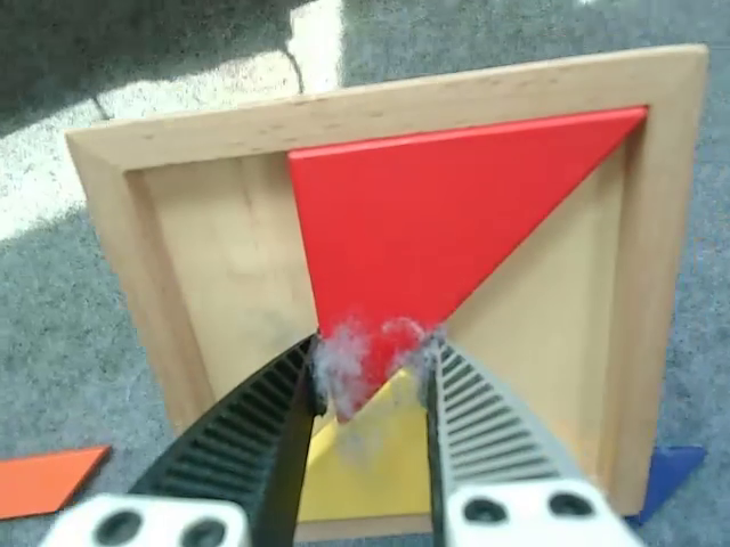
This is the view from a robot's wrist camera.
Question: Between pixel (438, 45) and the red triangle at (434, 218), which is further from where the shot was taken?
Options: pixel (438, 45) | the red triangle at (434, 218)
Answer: pixel (438, 45)

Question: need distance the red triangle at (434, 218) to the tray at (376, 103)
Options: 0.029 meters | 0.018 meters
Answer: 0.029 meters

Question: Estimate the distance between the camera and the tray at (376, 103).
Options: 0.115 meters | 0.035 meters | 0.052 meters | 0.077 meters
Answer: 0.115 meters

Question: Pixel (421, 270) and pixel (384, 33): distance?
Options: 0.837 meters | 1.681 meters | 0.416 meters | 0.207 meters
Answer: 0.207 meters

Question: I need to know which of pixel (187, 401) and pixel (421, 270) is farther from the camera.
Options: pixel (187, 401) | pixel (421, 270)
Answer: pixel (187, 401)

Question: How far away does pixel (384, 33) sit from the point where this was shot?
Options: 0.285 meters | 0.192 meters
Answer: 0.285 meters

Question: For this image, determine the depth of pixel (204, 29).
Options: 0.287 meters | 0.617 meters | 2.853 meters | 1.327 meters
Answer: 0.287 meters

